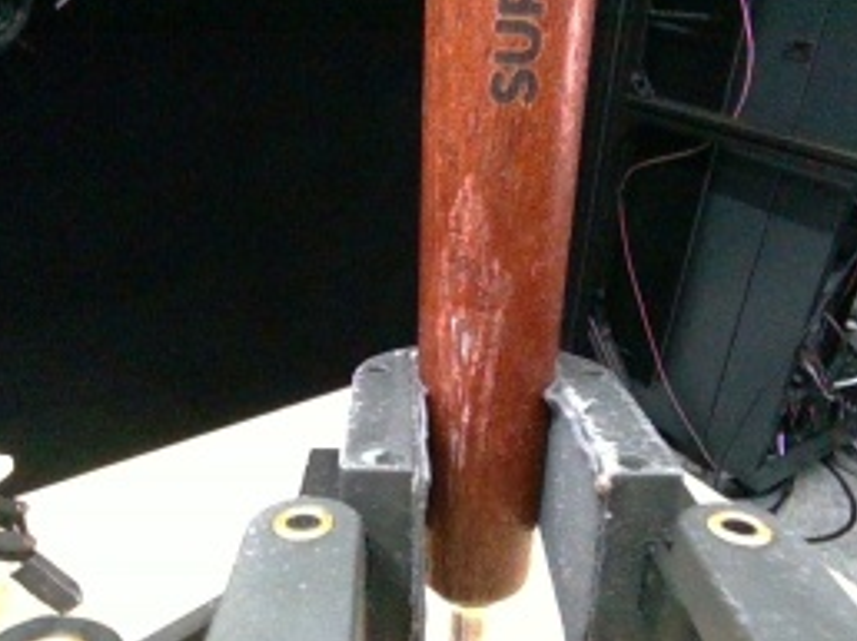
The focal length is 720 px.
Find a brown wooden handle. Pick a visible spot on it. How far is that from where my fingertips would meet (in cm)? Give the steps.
Where the fingertips would meet: at (464, 397), depth ≈ 11.2 cm
Brown wooden handle: at (509, 1), depth ≈ 7.3 cm
Forward = object depth - fingertip depth = 7.3 - 11.2 = -3.9 cm
Right of the fingertips ≈ 0.2 cm
Down from the fingertips ≈ -4.2 cm
Total distance = √(forward² + right² + down²) = √((-3.9)² + 0.2² + (-4.2)²) = 5.7 cm
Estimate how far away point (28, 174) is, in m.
0.949
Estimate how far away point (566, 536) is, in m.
0.085
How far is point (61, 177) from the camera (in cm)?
97.2
